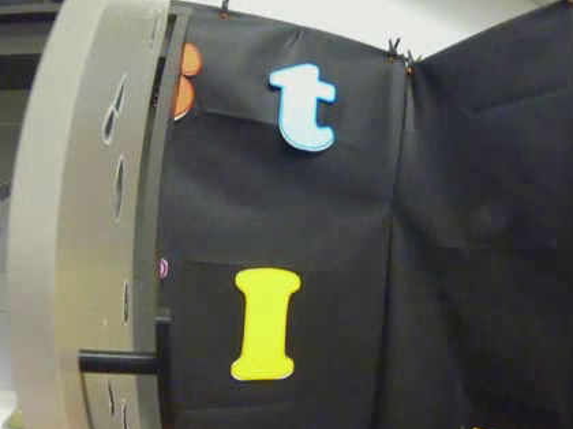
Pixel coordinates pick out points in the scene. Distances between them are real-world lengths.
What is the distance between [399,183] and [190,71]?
26.35 inches

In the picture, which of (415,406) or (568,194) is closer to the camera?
(568,194)

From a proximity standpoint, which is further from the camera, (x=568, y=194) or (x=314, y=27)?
(x=314, y=27)

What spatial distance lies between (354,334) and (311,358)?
0.142m

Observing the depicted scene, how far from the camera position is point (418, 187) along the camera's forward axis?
1164 mm

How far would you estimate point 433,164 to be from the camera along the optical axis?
112.2cm

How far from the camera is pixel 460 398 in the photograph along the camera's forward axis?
908mm

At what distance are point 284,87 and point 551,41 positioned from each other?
2.160ft

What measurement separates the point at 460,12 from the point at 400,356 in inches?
55.93

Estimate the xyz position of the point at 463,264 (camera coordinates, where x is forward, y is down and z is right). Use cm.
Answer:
(96.7, 13.0, 40.5)

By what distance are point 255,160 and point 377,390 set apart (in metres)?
0.820

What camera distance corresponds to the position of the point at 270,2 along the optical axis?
3.939ft

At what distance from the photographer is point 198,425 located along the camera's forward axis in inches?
40.37

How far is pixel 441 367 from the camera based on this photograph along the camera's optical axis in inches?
38.98

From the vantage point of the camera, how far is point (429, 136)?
114.9 centimetres

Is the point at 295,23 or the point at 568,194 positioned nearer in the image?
the point at 568,194

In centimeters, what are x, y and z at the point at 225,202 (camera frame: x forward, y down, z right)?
(107.0, -3.5, -14.7)

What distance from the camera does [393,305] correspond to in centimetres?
118.0

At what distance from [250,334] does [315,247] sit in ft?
1.001

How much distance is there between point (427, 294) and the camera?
106.9 cm

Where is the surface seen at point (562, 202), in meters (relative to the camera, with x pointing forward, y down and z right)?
(0.717, -0.037, 0.507)
